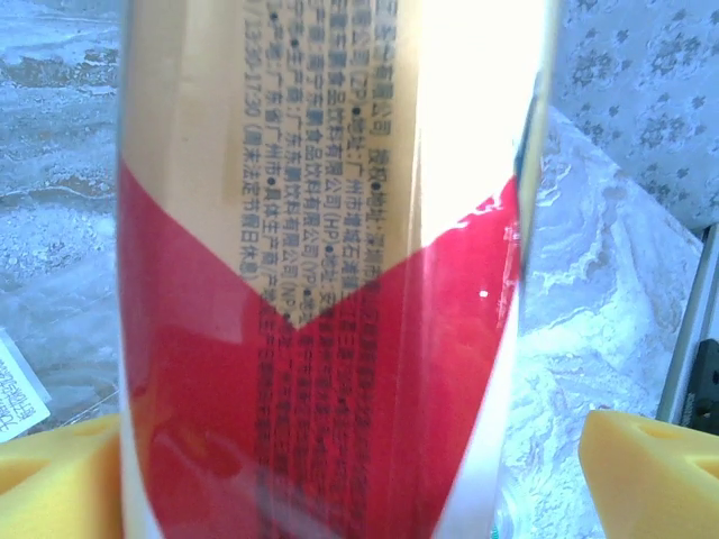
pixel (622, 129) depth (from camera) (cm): 55.6
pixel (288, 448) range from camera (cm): 5.8
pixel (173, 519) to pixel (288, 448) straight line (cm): 2.0
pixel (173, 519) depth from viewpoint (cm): 6.0
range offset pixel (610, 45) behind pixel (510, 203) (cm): 45.5
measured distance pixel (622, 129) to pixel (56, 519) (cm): 65.4
